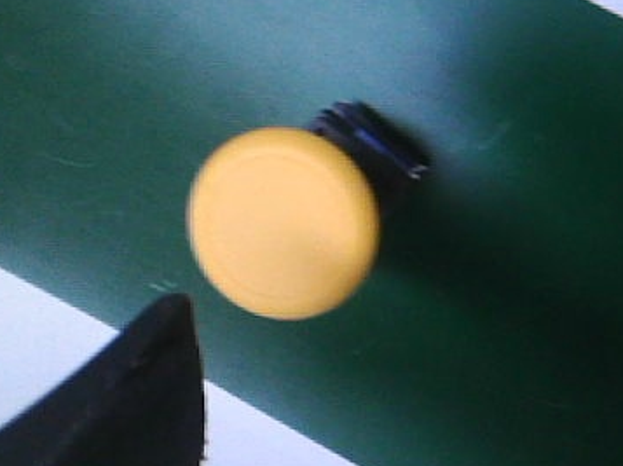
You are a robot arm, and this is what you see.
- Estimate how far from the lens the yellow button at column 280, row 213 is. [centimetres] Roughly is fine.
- 16 centimetres
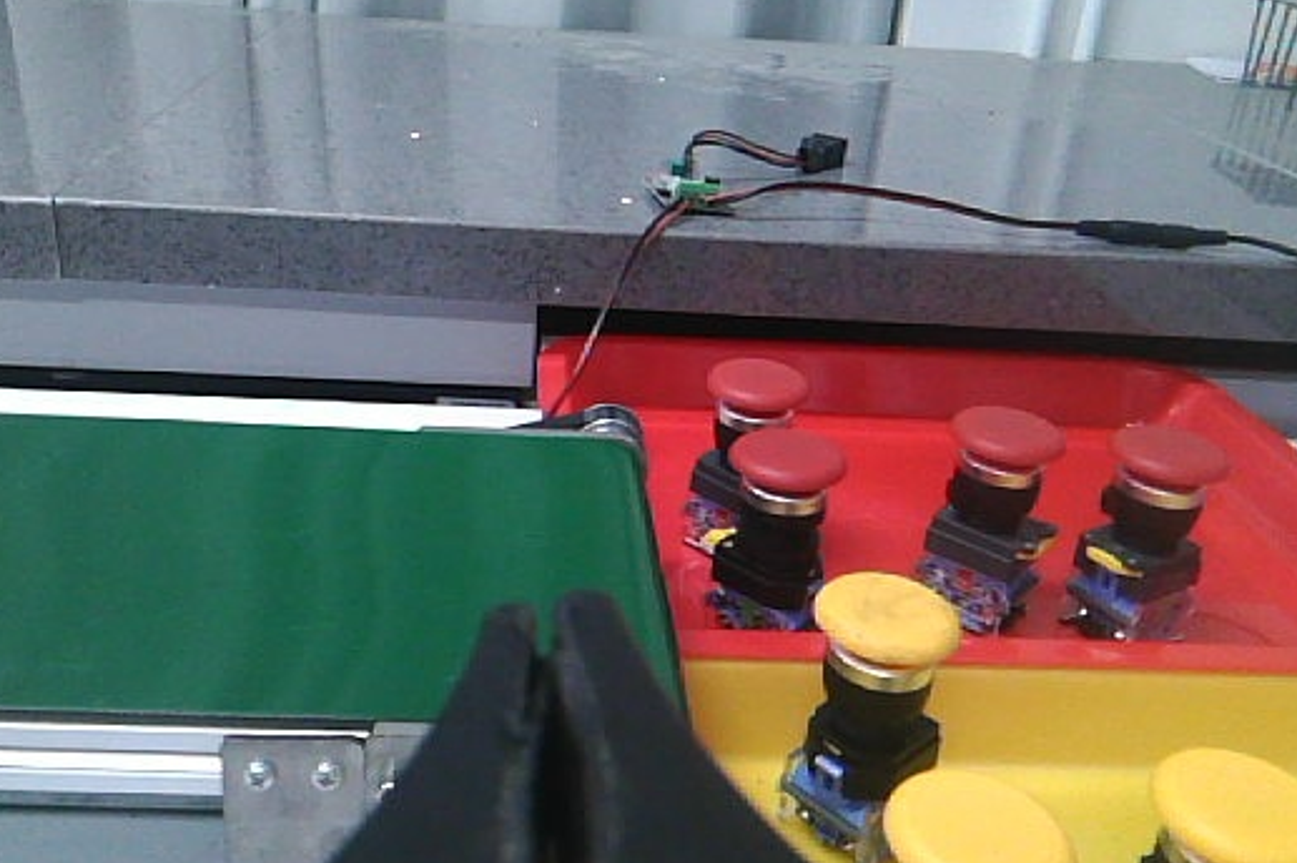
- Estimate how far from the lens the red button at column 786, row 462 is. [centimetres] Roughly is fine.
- 40 centimetres
